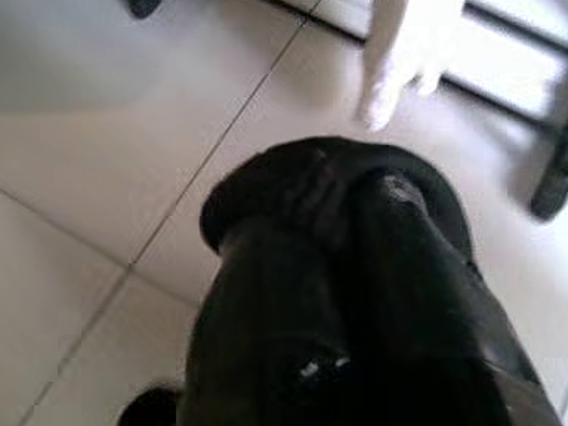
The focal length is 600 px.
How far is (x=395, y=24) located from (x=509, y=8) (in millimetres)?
393

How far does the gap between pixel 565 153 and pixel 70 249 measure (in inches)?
24.73

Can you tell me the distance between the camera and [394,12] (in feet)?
1.777

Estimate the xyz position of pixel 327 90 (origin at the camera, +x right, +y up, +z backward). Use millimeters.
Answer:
(58, 166, -806)

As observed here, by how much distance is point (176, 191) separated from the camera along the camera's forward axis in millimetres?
760

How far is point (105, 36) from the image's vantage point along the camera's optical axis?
84.7 cm

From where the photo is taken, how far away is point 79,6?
0.866 m

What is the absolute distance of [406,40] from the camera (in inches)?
22.65

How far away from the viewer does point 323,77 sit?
32.03 inches

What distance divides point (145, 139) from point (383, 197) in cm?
73.9

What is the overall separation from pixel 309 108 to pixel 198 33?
20.3cm

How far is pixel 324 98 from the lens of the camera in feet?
2.631

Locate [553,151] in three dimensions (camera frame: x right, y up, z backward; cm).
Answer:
(34.1, 7.8, -75.8)

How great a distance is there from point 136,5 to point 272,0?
19.6 cm

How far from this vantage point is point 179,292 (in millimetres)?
715

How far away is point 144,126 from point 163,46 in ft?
0.428

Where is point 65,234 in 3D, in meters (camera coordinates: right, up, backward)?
(-0.275, -0.027, -0.744)

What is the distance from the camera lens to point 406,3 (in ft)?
1.731
